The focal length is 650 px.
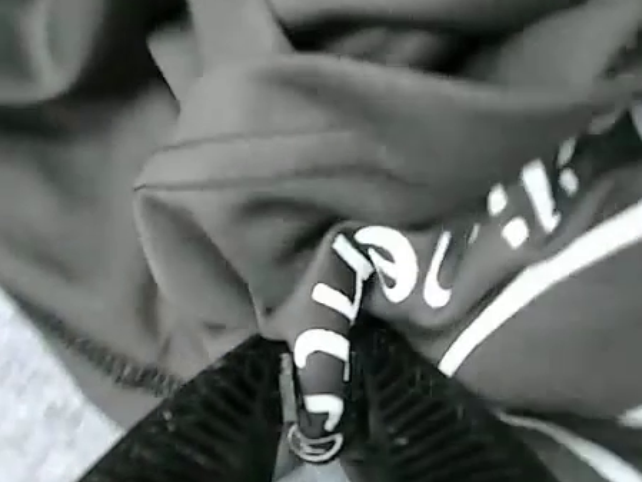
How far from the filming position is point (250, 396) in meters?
0.105

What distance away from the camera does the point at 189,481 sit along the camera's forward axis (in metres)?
0.089

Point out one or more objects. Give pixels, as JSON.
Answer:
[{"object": "crumpled dark grey shirt", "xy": [478, 122]}]

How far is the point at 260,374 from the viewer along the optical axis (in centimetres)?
11.2

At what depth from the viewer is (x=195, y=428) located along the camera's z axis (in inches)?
3.87

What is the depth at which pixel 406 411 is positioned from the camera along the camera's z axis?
10.0 cm

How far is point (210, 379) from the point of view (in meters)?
0.108
